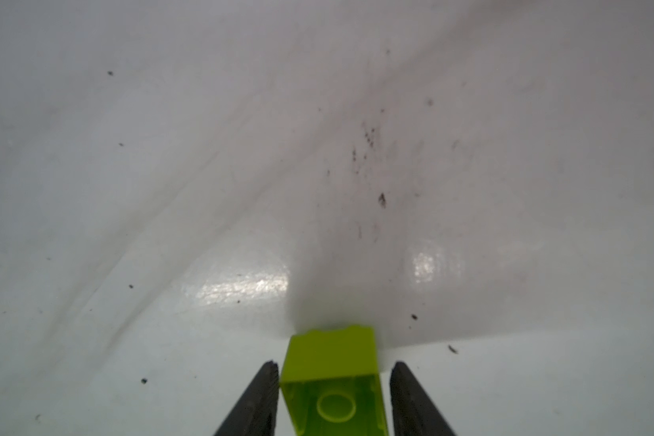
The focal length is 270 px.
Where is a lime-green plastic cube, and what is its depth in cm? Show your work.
Position in the image: (330, 384)
Endpoints: (283, 396), (380, 382)
Size in pixels = sqrt((380 - 283)^2 + (396 - 382)^2) = 98 px
True size: about 3.0 cm
Distance from the camera = focal length * true size / size in pixels = 270 * 3.0 / 98 = 8.3 cm
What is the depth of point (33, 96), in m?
0.08
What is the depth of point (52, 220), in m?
0.10
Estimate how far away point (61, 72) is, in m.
0.08
